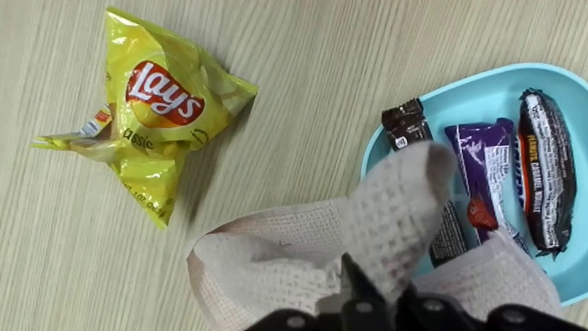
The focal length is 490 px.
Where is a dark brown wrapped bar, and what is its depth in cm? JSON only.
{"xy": [409, 122], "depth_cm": 37.0}
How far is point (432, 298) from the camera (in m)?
0.132
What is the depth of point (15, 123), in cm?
45.8
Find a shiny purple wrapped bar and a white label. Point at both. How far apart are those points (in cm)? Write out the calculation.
Shiny purple wrapped bar: at (468, 149), depth: about 37.4 cm
White label: at (549, 179), depth: about 36.8 cm
Offset in the image plane: about 6.3 cm
Depth offset = 37.4 - 36.8 = 0.6 cm
Total distance = sqrt(offset in the image plane^2 + depth offset^2) = sqrt(6.3^2 + 0.6^2) = 6.3 cm
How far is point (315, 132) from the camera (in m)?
0.420
